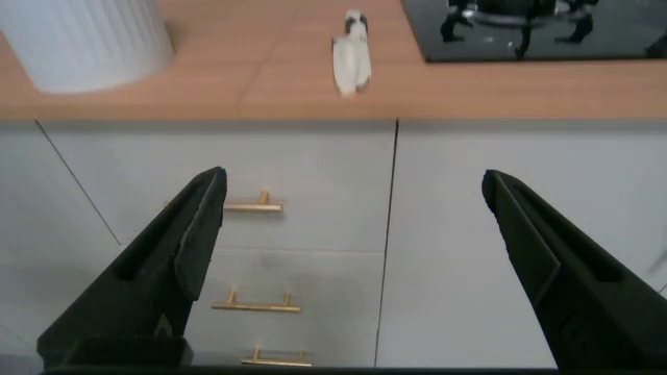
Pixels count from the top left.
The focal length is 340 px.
- the depth at the spot at (514,291)? [cm]
- 59.6 centimeters.
- Tell me the distance from the viewpoint to the spot at (191,172). [cm]
- 43.0 centimeters.
- Determine the distance from the spot at (191,172) to the spot at (387,143). [cm]
- 24.8 centimeters.
- What's the distance from my viewpoint to the spot at (387,143)? [cm]
- 38.1 centimeters.
- How far is the spot at (104,105) from me, looking through this camera? [cm]
- 35.4 centimeters.
- How far away from the viewer does the spot at (79,75) sit? [cm]
- 36.1 centimeters.
- Which lies at a shorter distance from the camera: the spot at (527,102) or the spot at (138,67)?
- The spot at (527,102).
